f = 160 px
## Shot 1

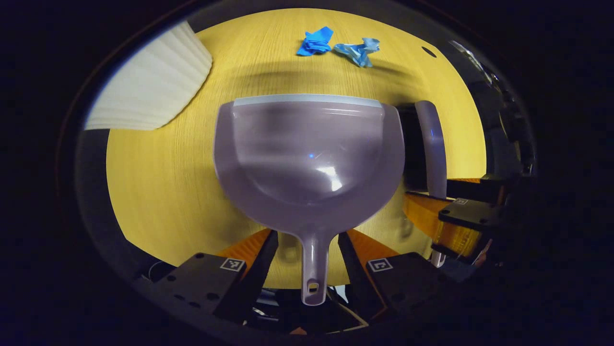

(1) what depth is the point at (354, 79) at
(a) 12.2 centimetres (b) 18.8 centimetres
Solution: b
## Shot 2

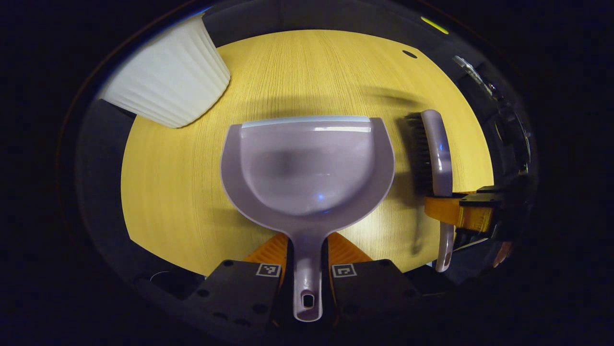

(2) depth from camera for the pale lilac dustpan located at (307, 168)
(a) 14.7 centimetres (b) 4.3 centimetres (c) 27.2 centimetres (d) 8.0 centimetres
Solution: a
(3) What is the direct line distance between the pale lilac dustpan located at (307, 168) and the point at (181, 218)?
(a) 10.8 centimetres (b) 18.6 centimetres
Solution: b
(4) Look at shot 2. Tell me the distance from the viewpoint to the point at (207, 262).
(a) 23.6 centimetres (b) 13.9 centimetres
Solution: b
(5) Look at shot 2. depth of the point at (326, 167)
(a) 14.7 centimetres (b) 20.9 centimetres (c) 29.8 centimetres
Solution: a
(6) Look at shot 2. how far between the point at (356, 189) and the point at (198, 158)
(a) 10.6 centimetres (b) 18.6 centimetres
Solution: b
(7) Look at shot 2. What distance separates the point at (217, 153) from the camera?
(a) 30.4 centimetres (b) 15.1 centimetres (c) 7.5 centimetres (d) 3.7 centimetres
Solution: b
